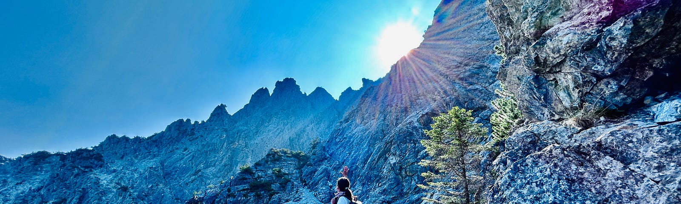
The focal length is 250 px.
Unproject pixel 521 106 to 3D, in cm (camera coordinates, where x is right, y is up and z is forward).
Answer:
(1196, -32, 1630)

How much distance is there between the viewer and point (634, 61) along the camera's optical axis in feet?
33.4

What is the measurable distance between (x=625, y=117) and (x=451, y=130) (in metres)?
9.91

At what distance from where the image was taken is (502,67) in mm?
18438

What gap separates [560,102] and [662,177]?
7.52m

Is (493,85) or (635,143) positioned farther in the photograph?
(493,85)

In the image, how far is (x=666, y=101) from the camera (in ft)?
28.1

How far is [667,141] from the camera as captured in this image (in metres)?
7.11

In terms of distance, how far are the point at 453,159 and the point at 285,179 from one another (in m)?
56.5

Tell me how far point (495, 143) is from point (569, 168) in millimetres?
9779

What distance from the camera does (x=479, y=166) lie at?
65.4 ft

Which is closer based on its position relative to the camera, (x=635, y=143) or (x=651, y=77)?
(x=635, y=143)

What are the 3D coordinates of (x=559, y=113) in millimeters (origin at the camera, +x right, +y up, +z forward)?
(11747, -605, 13242)

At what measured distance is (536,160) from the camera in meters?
10.4

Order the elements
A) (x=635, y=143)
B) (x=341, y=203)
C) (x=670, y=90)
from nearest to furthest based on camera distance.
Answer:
(x=341, y=203), (x=635, y=143), (x=670, y=90)

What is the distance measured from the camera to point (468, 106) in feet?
180

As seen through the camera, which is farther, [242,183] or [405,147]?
[242,183]

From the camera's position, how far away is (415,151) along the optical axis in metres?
49.8

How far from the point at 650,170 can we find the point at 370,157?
2150 inches

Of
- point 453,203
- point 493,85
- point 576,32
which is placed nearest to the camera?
point 576,32

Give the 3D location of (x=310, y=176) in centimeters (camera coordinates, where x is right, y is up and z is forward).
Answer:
(-837, -2102, 6988)

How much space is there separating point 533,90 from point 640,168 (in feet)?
29.0

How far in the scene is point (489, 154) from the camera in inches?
745
